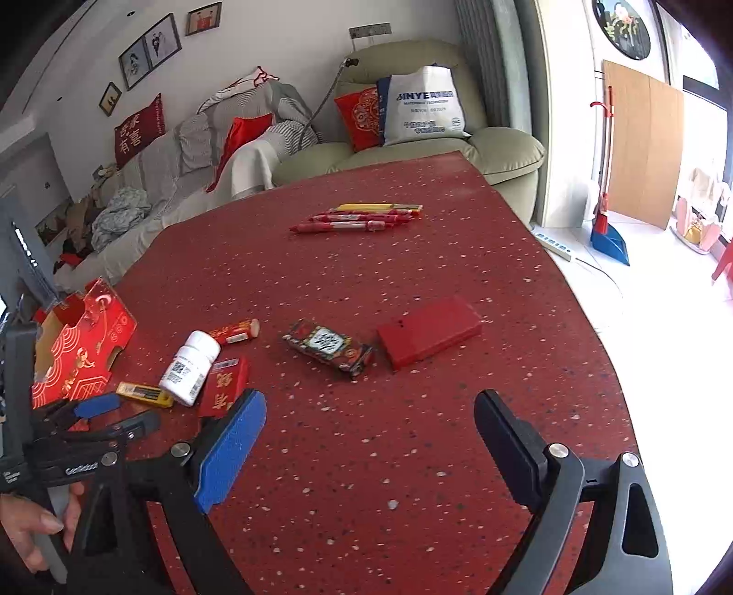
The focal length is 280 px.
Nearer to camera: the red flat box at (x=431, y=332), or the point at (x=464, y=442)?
point at (x=464, y=442)
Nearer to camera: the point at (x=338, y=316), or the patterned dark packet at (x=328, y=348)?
patterned dark packet at (x=328, y=348)
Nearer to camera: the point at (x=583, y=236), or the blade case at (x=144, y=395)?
blade case at (x=144, y=395)
